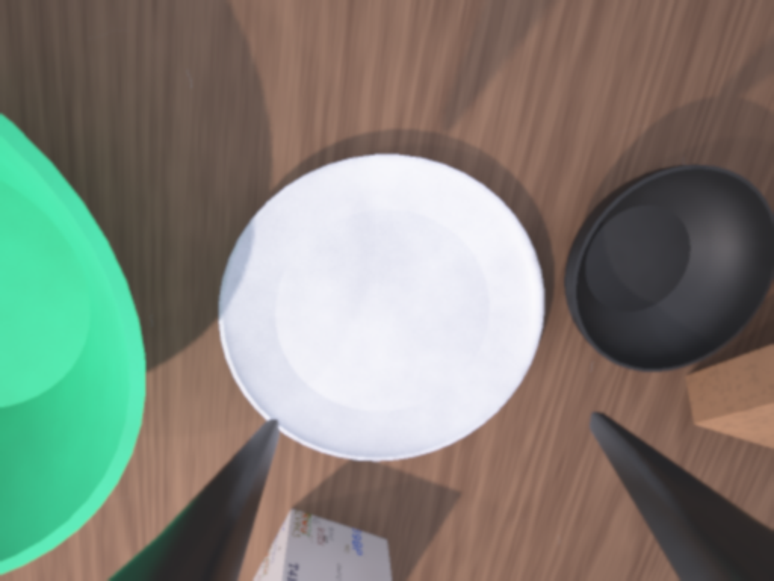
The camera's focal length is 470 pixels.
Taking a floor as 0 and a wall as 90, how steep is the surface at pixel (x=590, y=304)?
33°
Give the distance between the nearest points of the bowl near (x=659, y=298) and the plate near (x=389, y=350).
0.9 centimeters
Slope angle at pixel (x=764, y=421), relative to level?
42°
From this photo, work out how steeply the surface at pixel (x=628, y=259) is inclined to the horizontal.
0°
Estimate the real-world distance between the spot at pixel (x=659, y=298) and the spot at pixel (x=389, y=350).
13.0 centimeters
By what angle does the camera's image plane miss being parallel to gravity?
71°
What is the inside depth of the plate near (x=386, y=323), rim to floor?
0.8 centimeters
